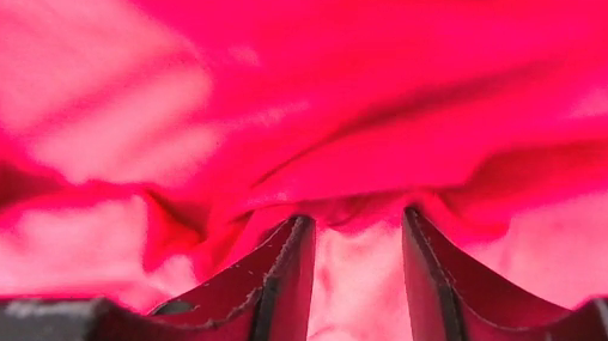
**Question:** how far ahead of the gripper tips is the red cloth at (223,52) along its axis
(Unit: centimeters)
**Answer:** approximately 2.5 cm

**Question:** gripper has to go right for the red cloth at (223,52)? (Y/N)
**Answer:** N

